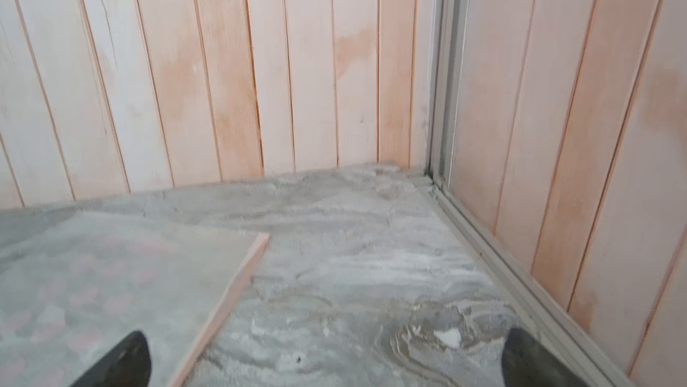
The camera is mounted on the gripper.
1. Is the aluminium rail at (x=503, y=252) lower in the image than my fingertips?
No.
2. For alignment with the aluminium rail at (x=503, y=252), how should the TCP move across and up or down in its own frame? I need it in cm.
It's 20.5 cm right and 20.9 cm down in the gripper's frame.
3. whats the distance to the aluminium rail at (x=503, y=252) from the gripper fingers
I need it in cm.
Looks like 39.8 cm.
